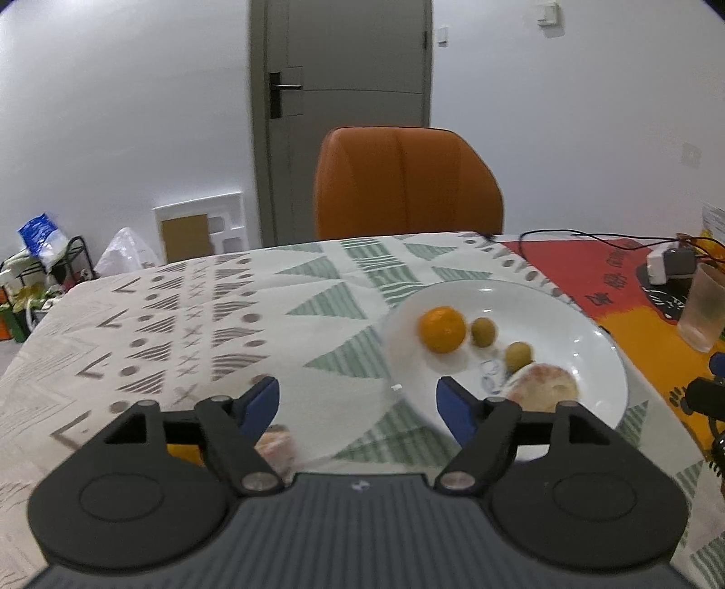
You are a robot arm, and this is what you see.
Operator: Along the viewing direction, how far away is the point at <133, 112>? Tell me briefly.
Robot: Roughly 1.122m from the viewpoint.
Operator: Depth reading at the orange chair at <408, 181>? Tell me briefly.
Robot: Estimated at 0.752m.
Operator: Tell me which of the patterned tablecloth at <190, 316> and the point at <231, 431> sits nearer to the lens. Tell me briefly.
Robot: Should be the point at <231, 431>.
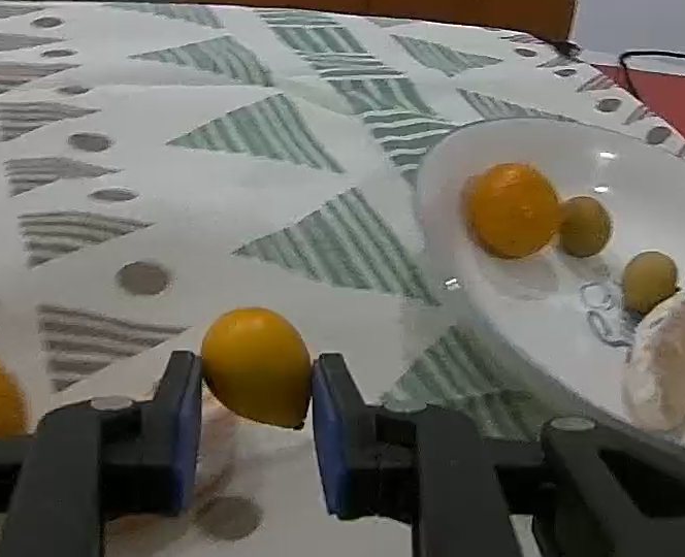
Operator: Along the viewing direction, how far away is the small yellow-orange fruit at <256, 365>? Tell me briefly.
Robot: Roughly 0.147m from the viewpoint.
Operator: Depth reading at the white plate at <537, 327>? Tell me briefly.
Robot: Estimated at 0.290m.
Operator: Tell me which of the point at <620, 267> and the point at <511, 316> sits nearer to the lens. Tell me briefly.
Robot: Should be the point at <511, 316>.
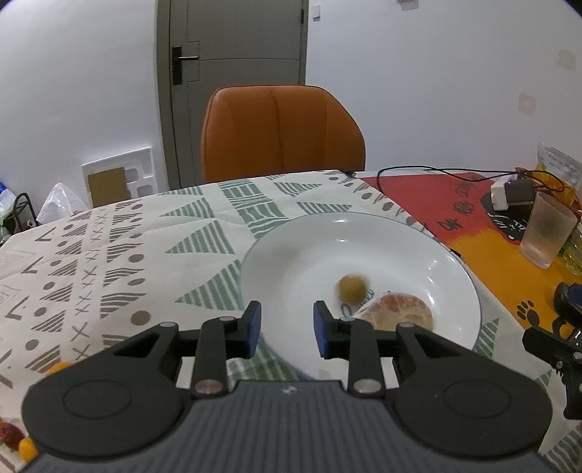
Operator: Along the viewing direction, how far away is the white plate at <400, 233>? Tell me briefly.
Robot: Roughly 0.274m from the viewpoint.
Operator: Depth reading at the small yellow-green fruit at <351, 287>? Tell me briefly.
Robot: Estimated at 0.223m.
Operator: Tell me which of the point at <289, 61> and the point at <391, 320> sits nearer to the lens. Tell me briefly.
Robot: Should be the point at <391, 320>.
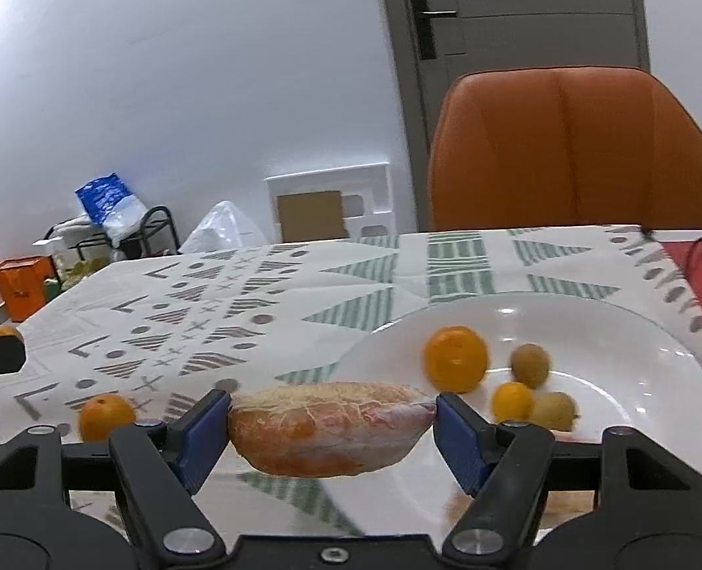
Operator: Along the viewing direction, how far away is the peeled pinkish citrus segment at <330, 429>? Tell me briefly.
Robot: Roughly 0.119m from the viewpoint.
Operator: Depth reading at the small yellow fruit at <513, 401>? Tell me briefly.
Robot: Estimated at 0.240m.
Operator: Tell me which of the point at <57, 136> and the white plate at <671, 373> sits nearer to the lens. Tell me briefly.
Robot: Should be the white plate at <671, 373>.
